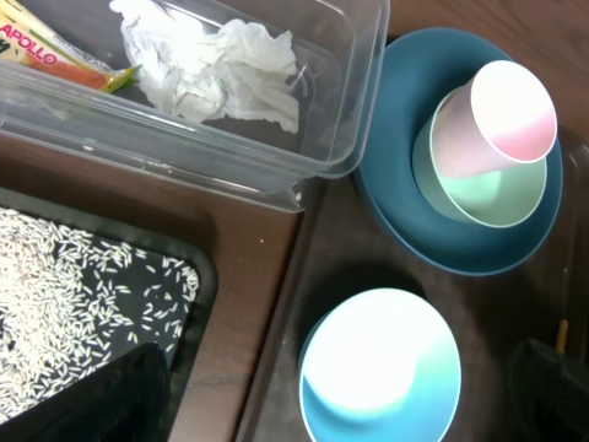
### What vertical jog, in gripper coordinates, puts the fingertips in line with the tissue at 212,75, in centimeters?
4.3 cm up

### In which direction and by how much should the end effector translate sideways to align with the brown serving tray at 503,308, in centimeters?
15.4 cm to the right

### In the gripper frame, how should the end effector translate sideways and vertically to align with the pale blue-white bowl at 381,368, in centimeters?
3.4 cm to the right; 16.6 cm down

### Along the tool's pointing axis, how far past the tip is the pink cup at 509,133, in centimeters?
23.4 cm

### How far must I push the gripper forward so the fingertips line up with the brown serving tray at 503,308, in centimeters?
22.4 cm

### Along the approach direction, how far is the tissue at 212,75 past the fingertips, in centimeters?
21.1 cm

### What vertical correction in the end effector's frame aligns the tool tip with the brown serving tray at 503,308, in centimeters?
16.2 cm down

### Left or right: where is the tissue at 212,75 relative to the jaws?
Left

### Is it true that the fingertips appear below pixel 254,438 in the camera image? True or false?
False

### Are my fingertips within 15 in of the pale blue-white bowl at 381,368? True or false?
True

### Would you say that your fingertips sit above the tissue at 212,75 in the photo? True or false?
False

